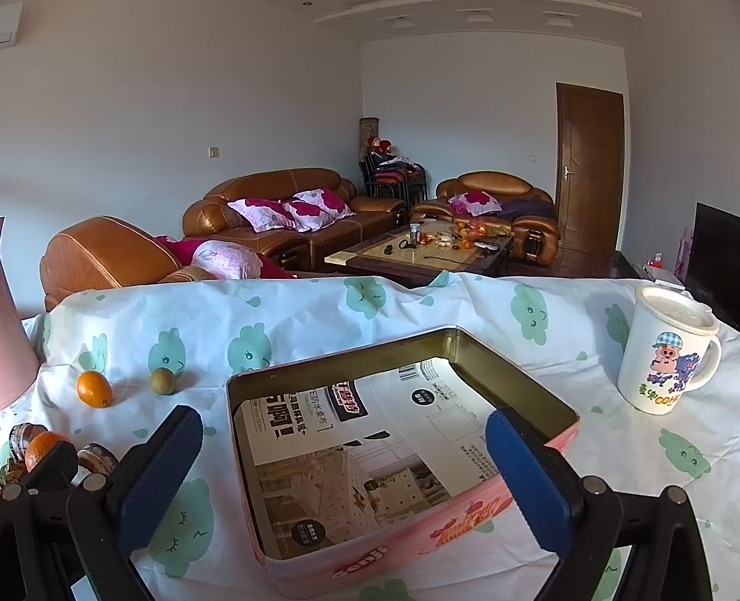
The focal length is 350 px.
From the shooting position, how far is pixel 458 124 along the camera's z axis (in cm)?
386.6

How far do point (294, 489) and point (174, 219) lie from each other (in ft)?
8.87

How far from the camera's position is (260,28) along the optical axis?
2497 millimetres

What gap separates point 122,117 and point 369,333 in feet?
8.45

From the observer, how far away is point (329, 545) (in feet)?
0.50

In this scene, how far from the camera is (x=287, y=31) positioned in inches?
110.35

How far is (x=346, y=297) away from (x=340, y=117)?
14.015 feet

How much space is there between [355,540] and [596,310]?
0.35 m

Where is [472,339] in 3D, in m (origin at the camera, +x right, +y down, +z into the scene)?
(0.086, 0.032, 0.279)

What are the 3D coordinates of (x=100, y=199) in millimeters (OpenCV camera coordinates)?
(-1801, -713, 1730)

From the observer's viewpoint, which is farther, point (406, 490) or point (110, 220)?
point (110, 220)

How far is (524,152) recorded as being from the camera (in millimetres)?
3660

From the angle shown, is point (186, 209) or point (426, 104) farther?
point (426, 104)

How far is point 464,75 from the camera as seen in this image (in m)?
3.59

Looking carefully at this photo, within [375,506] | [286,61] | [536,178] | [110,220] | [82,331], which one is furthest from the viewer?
[536,178]

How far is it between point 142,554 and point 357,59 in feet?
17.07

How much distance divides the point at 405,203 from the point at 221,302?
362.0cm

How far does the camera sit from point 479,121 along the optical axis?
3751 mm

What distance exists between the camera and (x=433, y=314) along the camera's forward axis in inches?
12.61

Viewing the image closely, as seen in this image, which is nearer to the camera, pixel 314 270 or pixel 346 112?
pixel 314 270

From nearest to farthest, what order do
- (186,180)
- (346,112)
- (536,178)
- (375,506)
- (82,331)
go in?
(375,506), (82,331), (186,180), (536,178), (346,112)

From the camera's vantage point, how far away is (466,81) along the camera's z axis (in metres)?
3.61

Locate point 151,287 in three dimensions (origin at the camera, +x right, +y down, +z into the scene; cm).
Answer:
(-24.7, -1.6, 33.5)
